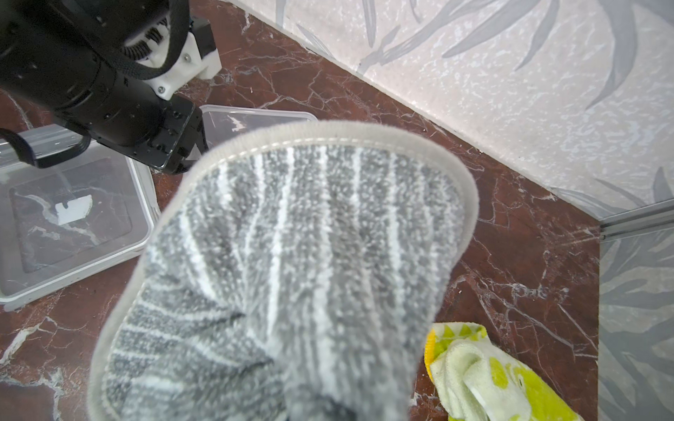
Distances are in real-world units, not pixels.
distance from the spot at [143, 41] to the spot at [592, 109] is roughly 60 cm
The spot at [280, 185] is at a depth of 6 cm.
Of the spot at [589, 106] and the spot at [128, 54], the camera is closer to the spot at [128, 54].
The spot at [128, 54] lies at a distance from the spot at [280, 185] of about 20 cm.
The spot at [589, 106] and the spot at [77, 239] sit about 77 cm from each other.
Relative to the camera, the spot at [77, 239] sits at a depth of 30 cm.
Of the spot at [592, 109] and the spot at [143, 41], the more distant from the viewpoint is the spot at [592, 109].
